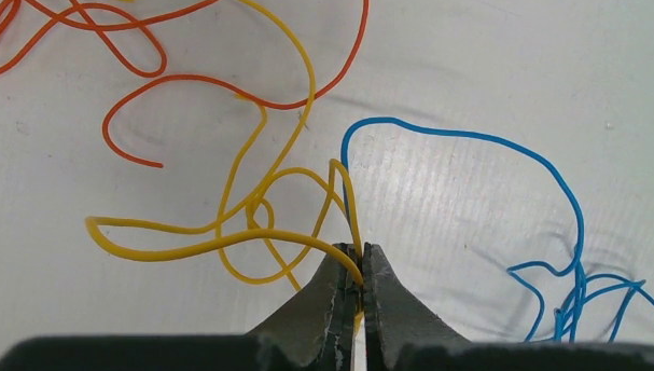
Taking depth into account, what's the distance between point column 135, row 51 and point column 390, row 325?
approx. 152 mm

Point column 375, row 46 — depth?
approx. 189 mm

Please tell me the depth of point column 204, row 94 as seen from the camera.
approx. 187 mm

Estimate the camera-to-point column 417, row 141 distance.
approx. 196 mm

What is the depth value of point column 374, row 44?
approx. 189 mm

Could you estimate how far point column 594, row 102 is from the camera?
approx. 199 mm

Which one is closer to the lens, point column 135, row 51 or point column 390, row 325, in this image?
point column 390, row 325

